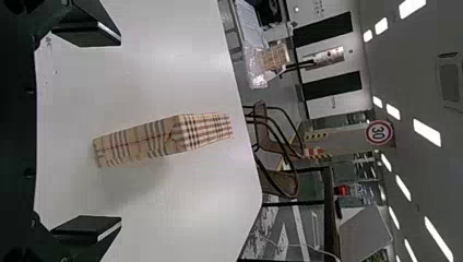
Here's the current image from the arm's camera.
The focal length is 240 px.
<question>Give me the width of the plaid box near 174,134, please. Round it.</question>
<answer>0.03 m.</answer>
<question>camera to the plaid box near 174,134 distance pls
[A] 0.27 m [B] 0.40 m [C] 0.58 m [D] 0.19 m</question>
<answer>[D] 0.19 m</answer>
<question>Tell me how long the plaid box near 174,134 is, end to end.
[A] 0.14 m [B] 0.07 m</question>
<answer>[A] 0.14 m</answer>
